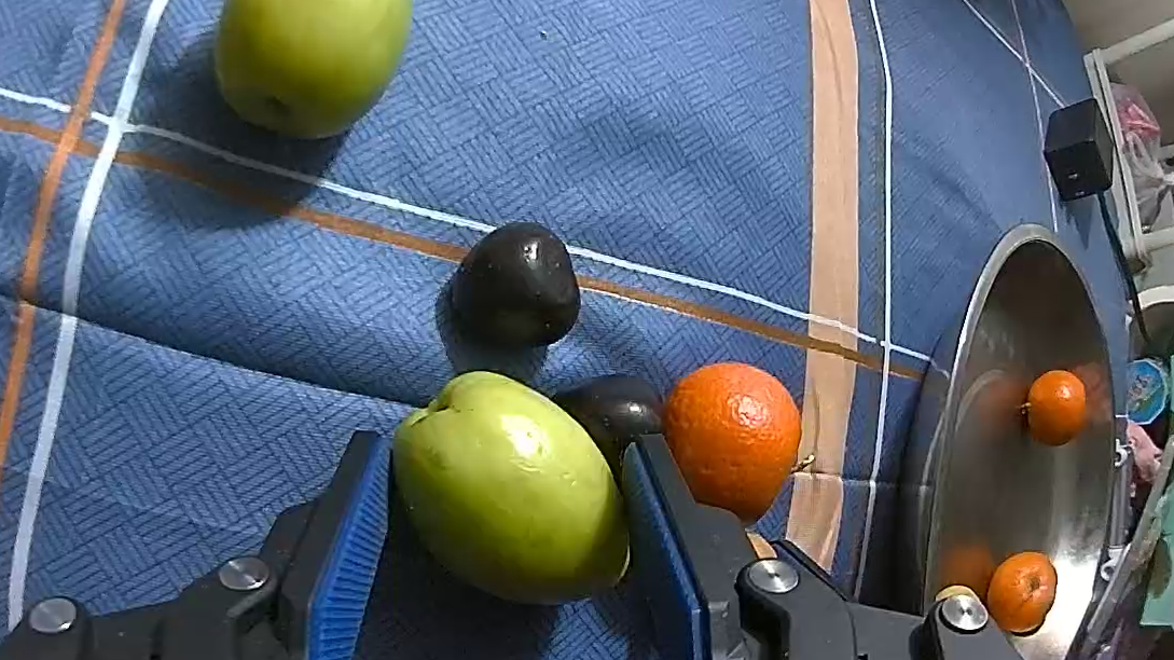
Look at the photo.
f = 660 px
Question: Does the small dark fruit at [515, 286] fit in 5.4cm of space side to side?
Answer: Yes.

Question: Ranking the green fruit at [502, 481] and the big orange at [731, 422] by distance from the camera, which comes out farther?
Answer: The big orange.

